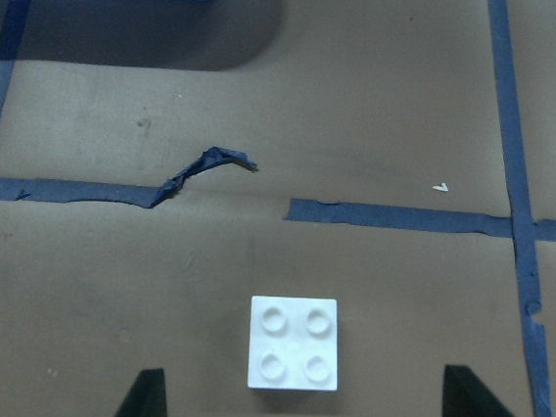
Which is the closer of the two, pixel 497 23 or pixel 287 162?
pixel 287 162

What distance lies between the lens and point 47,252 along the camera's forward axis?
0.184 m

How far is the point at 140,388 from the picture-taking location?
0.429 feet

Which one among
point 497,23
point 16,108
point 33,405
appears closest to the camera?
point 33,405

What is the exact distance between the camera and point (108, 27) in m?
0.216

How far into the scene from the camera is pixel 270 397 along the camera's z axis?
0.573 ft

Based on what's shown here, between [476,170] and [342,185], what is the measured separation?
0.064m

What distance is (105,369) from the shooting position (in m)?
0.173

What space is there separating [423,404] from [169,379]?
0.327 ft

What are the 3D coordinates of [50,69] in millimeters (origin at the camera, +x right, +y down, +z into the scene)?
(-105, -64, 208)

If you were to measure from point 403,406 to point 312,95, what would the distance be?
0.141 metres

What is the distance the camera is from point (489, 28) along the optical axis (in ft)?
0.768

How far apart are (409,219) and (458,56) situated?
92mm

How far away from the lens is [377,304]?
18.8 centimetres

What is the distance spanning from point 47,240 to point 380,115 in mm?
157

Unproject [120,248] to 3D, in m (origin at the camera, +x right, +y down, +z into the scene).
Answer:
(-0.065, 0.016, 0.187)

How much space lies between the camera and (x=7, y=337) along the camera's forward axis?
17.4cm

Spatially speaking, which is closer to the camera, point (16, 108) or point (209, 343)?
point (209, 343)

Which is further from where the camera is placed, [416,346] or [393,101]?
[393,101]

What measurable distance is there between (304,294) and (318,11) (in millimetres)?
142

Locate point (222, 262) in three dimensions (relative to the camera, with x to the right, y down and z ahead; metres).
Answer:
(-0.023, 0.023, 0.189)

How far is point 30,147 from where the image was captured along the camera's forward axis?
0.197 metres

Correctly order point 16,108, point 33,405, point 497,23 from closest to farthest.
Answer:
point 33,405 < point 16,108 < point 497,23
